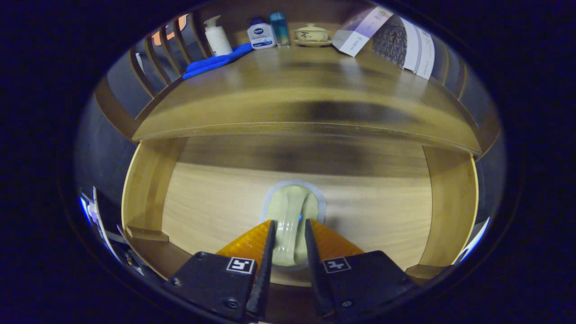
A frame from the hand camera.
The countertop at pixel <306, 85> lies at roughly 125 millimeters from the camera.
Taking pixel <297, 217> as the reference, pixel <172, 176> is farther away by 96 millimeters.
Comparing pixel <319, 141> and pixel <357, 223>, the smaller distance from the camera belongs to pixel <357, 223>.
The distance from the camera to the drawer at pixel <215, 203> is 207 millimeters.
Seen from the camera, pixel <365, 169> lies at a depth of 207 millimeters.
